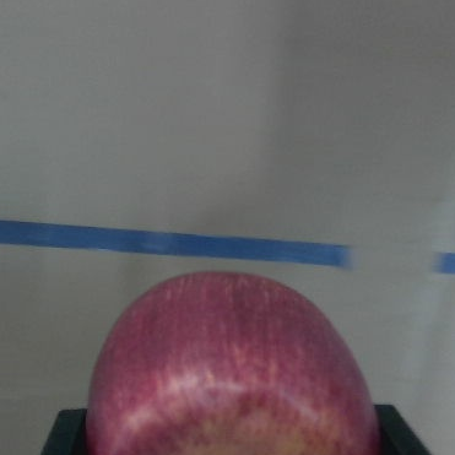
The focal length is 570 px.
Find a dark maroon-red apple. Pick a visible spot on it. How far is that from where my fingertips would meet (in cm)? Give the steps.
Where the fingertips would meet: pixel (224, 429), depth ~ 16.0 cm
Dark maroon-red apple: pixel (229, 410), depth ~ 12.7 cm
Forward = object depth - fingertip depth = 12.7 - 16.0 = -3.3 cm
Right of the fingertips ~ -0.1 cm
Down from the fingertips ~ -1.6 cm
Total distance = sqrt(forward**2 + right**2 + down**2) = sqrt((-3.3)**2 + (-0.1)**2 + (-1.6)**2) = 3.7 cm
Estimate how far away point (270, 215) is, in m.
0.254
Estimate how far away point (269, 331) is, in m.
0.140
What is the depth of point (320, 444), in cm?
12.7
